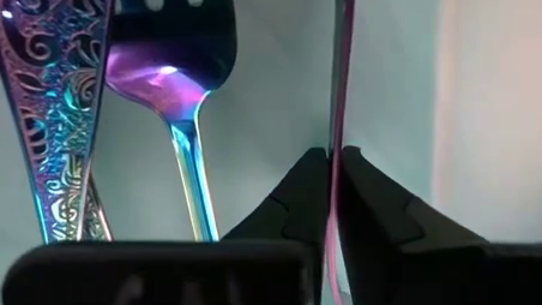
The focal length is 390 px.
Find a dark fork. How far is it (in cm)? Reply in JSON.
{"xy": [174, 42], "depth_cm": 9.2}
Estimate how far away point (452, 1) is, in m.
0.095
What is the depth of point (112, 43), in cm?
8.9
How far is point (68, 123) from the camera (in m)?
0.091
